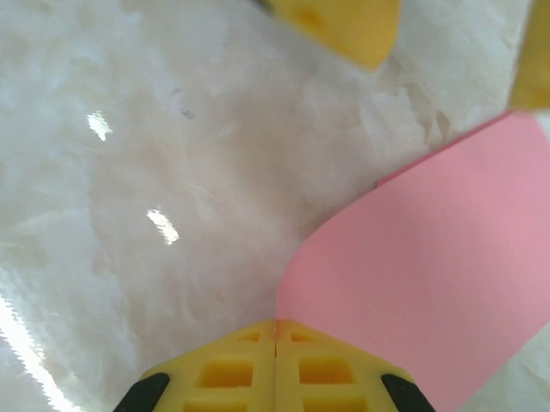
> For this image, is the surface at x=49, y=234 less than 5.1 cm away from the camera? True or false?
False
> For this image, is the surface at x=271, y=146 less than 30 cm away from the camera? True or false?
True
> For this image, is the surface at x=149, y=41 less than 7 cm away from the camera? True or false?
False
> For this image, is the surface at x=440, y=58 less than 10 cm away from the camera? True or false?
False
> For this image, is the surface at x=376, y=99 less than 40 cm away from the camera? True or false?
True
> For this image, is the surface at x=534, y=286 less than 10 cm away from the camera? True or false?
False
